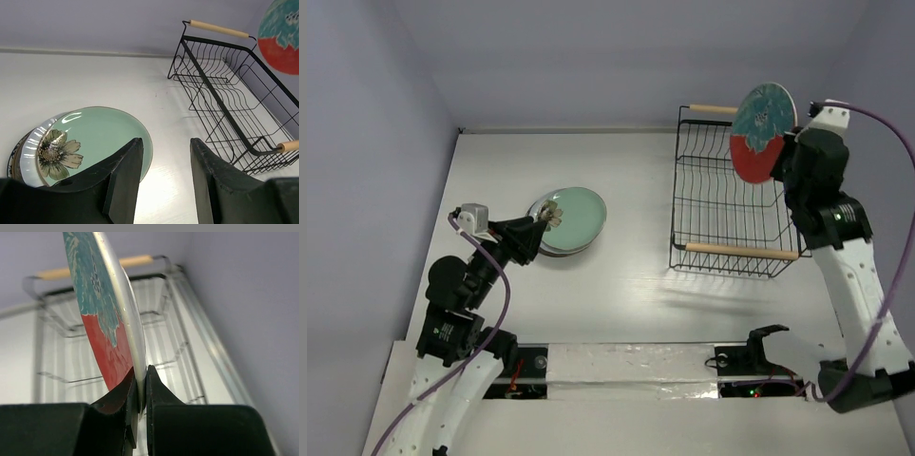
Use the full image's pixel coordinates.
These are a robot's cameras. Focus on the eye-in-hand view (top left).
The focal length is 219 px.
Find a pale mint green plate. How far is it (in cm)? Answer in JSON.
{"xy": [96, 140], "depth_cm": 42.2}
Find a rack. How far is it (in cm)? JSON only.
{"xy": [239, 103], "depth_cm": 81.3}
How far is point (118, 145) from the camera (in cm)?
43.5
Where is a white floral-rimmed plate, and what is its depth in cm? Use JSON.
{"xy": [29, 160], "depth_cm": 34.9}
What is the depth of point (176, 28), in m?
0.790
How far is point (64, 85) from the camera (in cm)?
54.3
